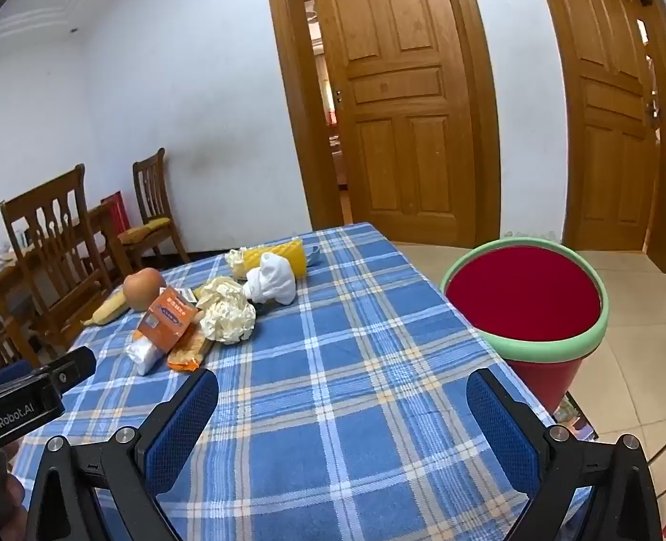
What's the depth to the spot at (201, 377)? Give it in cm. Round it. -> 10cm
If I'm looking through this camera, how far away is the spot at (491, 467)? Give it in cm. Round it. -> 13cm
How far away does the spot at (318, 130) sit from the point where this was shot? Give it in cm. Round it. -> 145cm
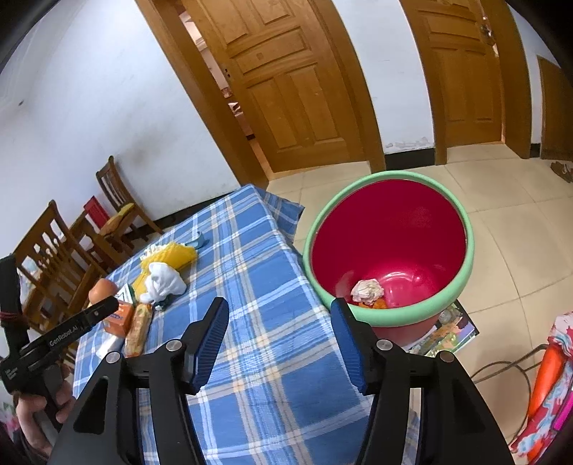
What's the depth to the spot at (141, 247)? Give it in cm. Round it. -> 195cm
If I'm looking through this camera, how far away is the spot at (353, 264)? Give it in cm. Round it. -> 44cm
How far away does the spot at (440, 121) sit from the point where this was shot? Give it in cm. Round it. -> 90cm
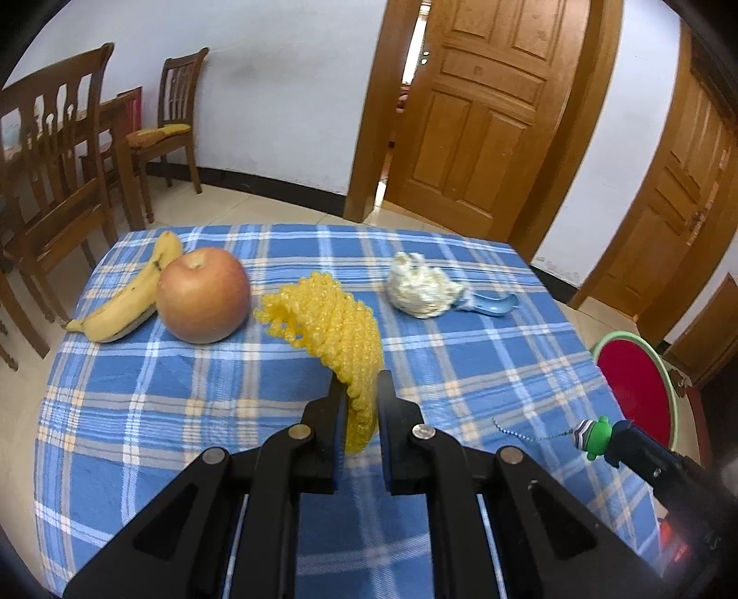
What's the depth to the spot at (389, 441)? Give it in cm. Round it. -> 8cm
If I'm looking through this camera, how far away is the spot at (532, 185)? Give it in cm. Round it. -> 117cm
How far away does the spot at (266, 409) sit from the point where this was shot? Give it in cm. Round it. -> 17cm
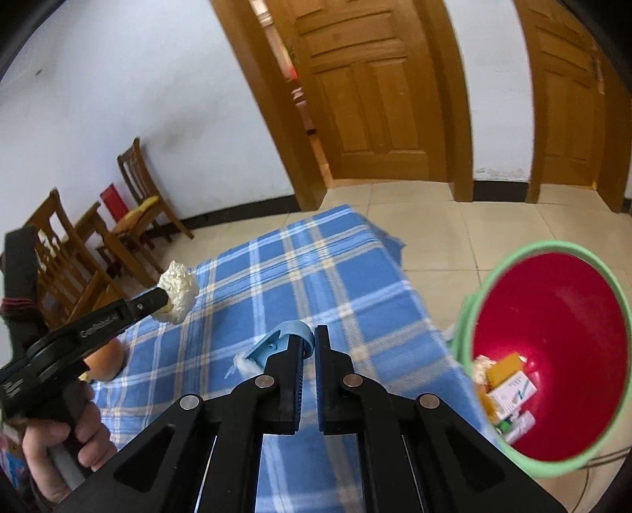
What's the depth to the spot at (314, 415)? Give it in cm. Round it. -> 16cm
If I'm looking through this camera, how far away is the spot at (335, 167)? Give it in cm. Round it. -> 151cm
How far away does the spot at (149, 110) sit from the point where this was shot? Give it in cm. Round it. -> 106cm
